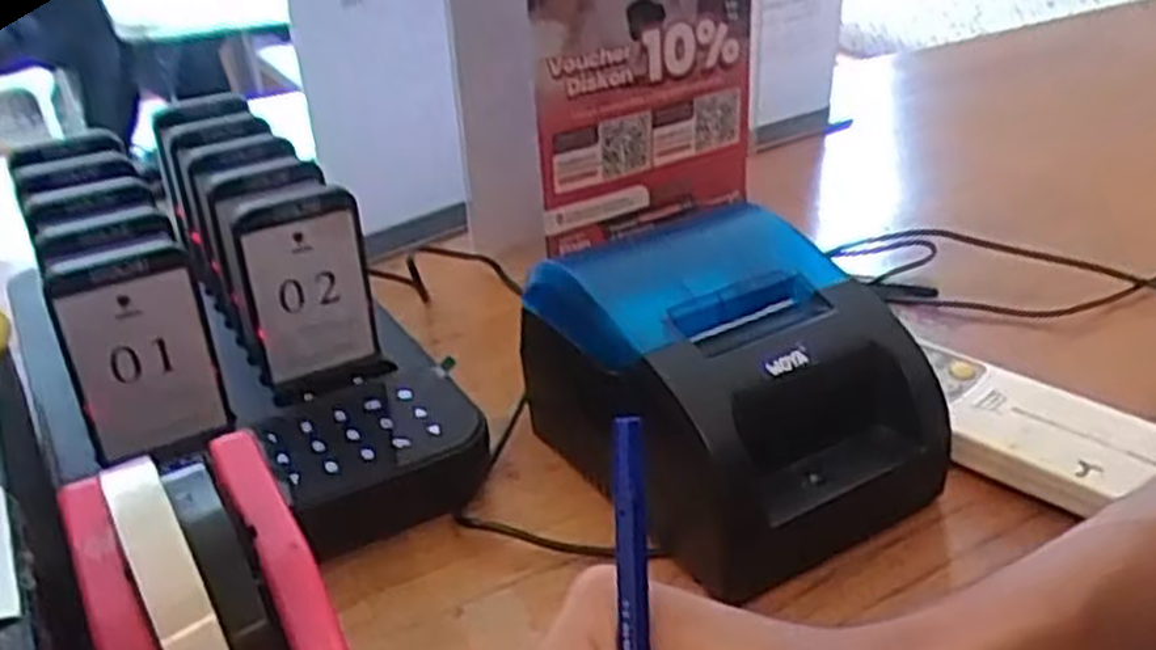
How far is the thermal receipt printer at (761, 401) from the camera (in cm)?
40.0
